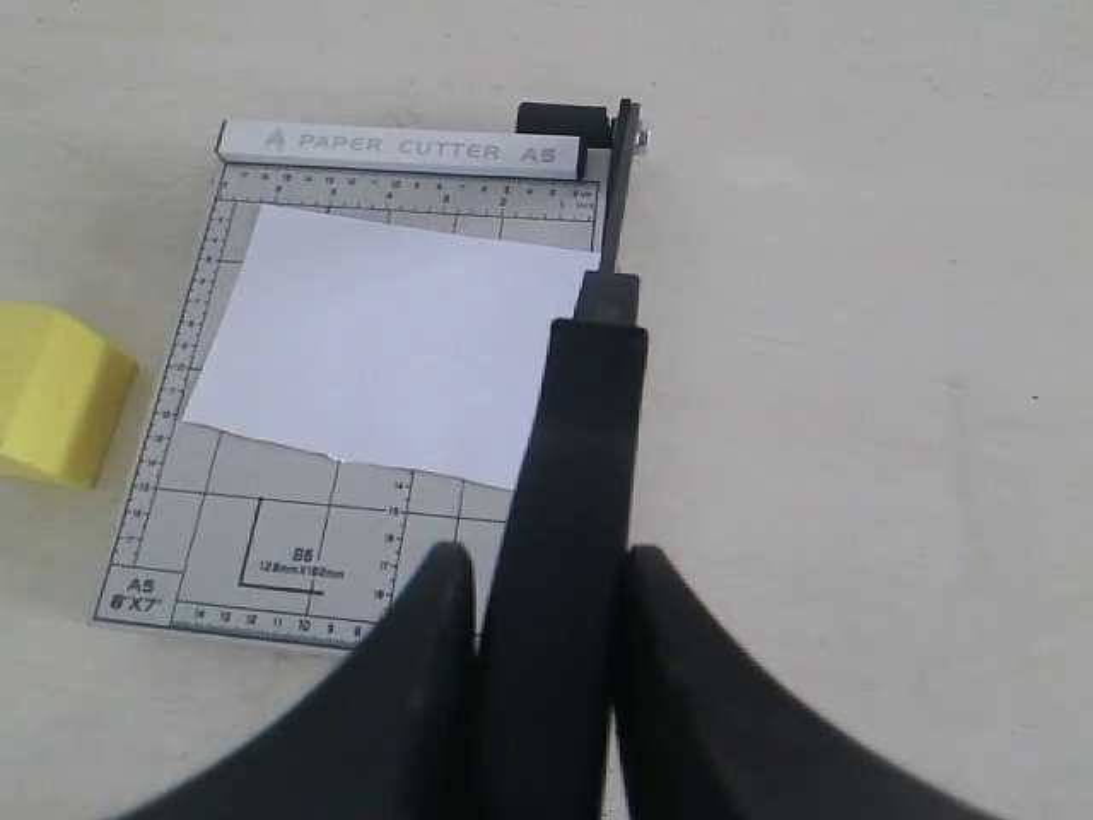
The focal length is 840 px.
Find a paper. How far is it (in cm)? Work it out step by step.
Position in the image: (373, 342)
Endpoints: (370, 461), (409, 229)
Apparent size = sqrt((409 - 370)**2 + (461 - 229)**2) = 235 px
Actual size ~ 10.2 cm
Depth = focal length * actual size / apparent size = 840 * 10.2 / 235 = 36.5 cm
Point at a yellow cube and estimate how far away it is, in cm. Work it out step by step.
Position in the image: (65, 380)
Endpoints: (68, 316), (68, 484)
Apparent size = 484 - 316 = 168 px
Actual size ~ 7.2 cm
Depth = focal length * actual size / apparent size = 840 * 7.2 / 168 = 36.0 cm
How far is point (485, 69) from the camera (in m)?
0.435
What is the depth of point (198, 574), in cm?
31.9
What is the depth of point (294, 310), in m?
0.355
